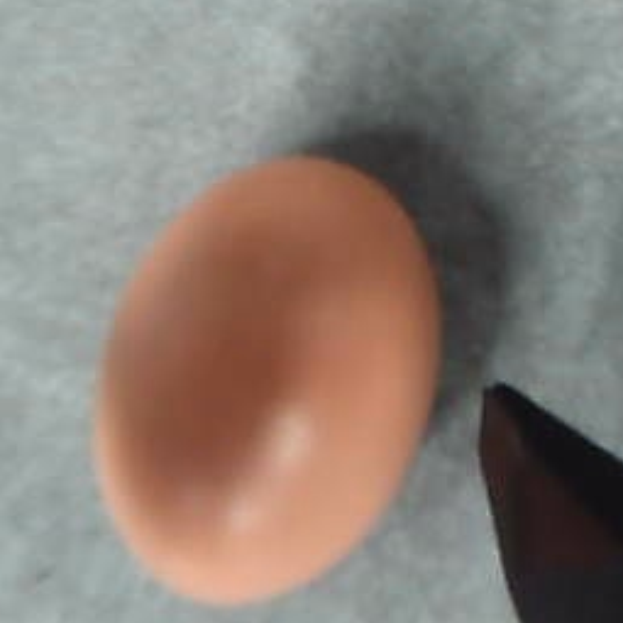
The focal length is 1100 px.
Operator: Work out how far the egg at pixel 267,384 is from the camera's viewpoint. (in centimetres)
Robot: 13.3
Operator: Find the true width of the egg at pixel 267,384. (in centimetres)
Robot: 4.3
